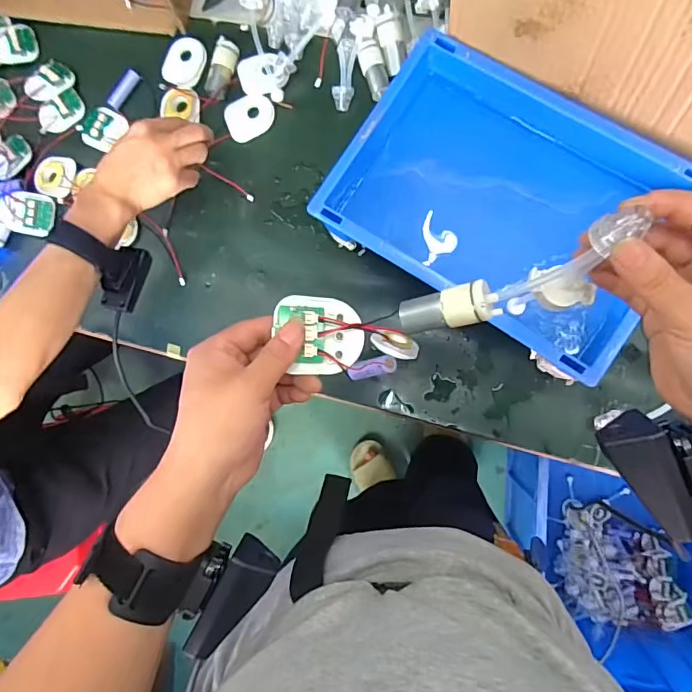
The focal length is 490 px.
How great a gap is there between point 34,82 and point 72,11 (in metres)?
0.101

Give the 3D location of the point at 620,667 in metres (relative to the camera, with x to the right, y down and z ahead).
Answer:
(0.558, 0.654, 1.005)

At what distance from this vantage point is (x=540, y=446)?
509mm

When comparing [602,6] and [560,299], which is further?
[602,6]

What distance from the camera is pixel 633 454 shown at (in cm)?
26.5

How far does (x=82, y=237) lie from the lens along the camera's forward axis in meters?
0.481

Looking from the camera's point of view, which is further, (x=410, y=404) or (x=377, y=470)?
(x=377, y=470)

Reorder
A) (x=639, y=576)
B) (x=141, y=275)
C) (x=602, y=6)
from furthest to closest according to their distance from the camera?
(x=639, y=576) > (x=141, y=275) > (x=602, y=6)

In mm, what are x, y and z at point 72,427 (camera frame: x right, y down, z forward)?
(-453, 134, 817)

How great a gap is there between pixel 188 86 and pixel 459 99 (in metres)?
0.323

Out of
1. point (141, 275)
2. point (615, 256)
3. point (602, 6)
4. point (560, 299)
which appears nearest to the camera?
point (615, 256)

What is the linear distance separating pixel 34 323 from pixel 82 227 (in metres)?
0.101

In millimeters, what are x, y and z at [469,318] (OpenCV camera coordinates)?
(80, -18, 318)

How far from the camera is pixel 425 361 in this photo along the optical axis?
53.3cm

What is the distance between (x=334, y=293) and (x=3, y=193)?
16.71 inches

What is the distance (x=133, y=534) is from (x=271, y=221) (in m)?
0.395

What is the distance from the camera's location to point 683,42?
1.271ft

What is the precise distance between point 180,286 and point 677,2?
525 mm

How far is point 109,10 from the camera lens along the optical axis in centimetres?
61.2

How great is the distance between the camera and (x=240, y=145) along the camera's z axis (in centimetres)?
58.8

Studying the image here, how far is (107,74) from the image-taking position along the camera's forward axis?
0.620 m

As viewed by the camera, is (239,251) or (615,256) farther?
(239,251)

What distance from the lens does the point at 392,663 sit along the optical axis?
0.212 meters
